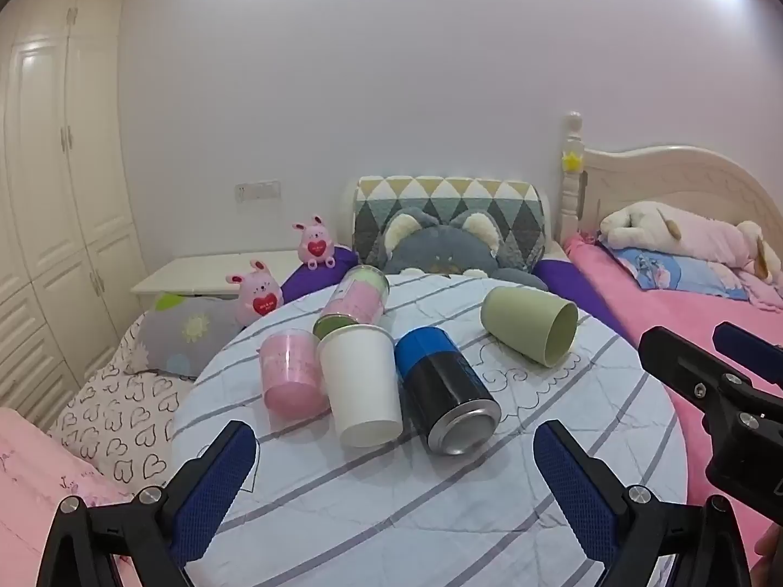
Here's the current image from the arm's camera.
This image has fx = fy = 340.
> If you number the objects in this photo along a horizontal line so that the pale green cup located at (531, 320) gets a larger number than the pink cup located at (291, 375), do you start counting from the right or left?
Options: right | left
left
> To get the white paper cup located at (355, 354) sliding away from the pale green cup located at (531, 320), which side of it do I hit, left or right, camera view?
Options: left | right
right
